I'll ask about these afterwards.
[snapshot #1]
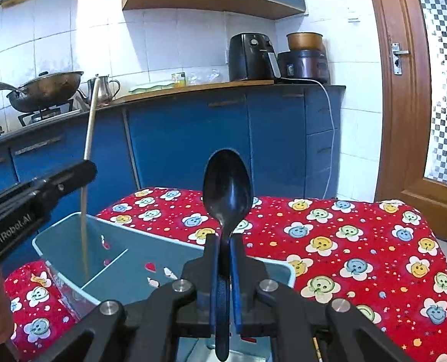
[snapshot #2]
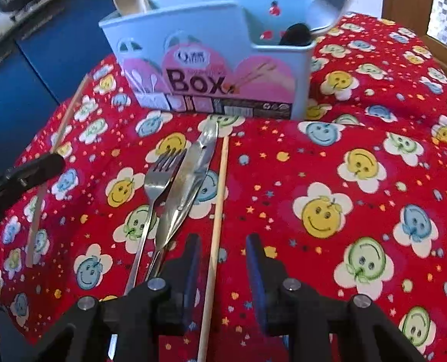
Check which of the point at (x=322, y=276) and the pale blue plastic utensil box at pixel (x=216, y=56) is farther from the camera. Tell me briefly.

The pale blue plastic utensil box at pixel (x=216, y=56) is the more distant one.

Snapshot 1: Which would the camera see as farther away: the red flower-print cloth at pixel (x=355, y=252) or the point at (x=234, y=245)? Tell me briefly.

It would be the red flower-print cloth at pixel (x=355, y=252).

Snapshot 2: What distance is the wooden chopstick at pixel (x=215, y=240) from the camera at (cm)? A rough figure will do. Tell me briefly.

Looks like 15 centimetres.

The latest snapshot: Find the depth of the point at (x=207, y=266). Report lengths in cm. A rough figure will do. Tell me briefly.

Somewhere near 14 centimetres.

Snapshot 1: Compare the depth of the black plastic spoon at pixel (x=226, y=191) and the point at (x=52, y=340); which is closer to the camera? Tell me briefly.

It's the black plastic spoon at pixel (x=226, y=191).

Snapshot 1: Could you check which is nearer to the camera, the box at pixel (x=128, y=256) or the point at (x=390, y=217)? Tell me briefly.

The nearer one is the box at pixel (x=128, y=256).

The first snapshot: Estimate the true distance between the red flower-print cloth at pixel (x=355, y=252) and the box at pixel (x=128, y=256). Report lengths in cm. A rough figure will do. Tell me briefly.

Just about 25 centimetres.

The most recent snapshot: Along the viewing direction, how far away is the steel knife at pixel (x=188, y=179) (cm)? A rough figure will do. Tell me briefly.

17 centimetres.

